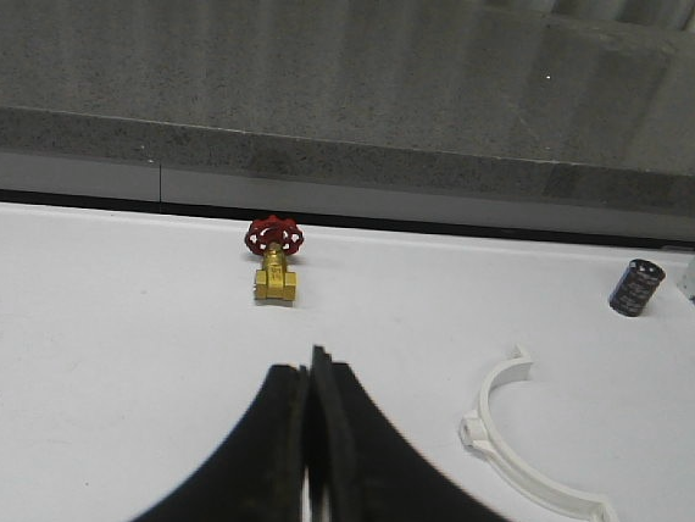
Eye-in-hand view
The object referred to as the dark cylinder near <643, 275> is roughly 5.2 centimetres long.
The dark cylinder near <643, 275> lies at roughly 52.3 centimetres from the camera.
